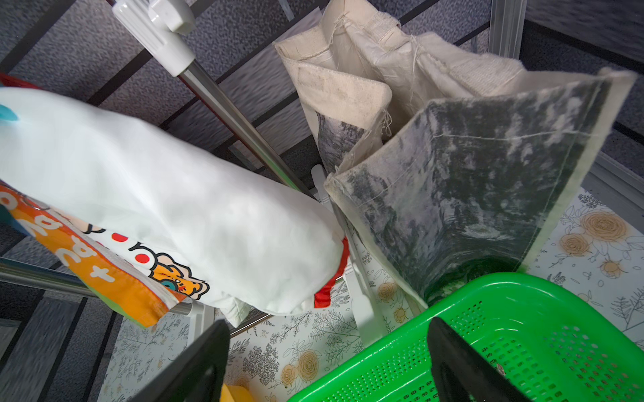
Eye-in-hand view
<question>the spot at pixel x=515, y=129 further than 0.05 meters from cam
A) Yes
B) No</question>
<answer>A) Yes</answer>
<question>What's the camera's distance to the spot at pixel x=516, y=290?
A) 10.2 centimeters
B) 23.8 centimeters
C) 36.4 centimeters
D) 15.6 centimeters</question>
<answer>B) 23.8 centimeters</answer>
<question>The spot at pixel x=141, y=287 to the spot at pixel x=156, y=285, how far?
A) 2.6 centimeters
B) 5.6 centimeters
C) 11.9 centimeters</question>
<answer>A) 2.6 centimeters</answer>
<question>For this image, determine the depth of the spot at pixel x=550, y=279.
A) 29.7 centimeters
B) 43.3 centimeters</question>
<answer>A) 29.7 centimeters</answer>
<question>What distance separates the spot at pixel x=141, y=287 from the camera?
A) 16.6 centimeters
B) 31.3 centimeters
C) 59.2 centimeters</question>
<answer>B) 31.3 centimeters</answer>
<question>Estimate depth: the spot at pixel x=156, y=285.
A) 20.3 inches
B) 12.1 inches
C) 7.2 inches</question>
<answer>B) 12.1 inches</answer>
